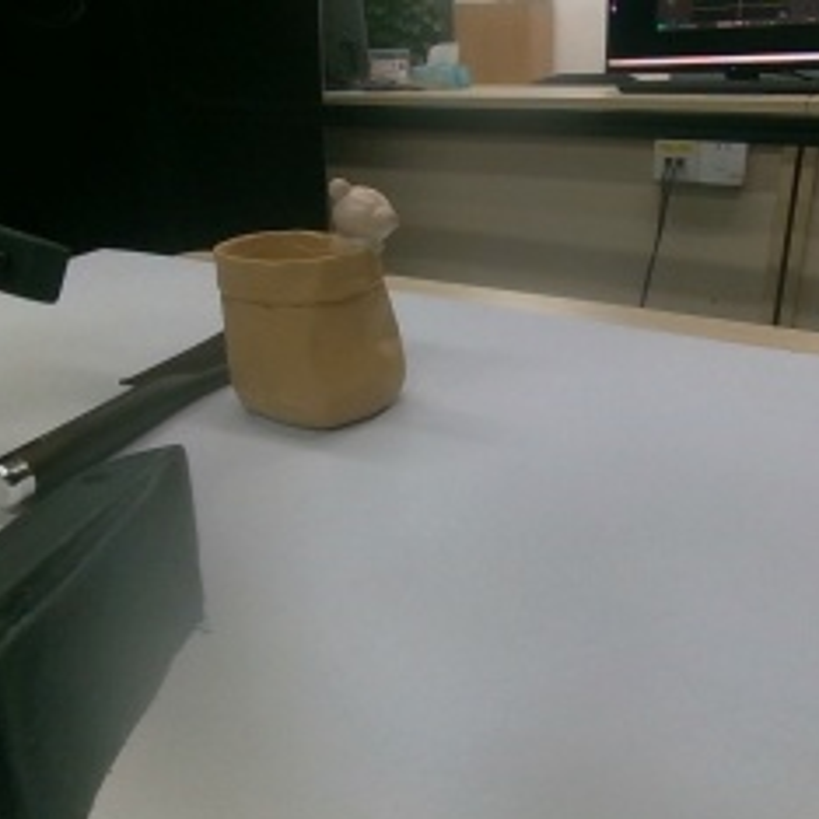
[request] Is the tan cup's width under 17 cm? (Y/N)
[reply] Y
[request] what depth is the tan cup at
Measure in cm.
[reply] Close to 33.1 cm.
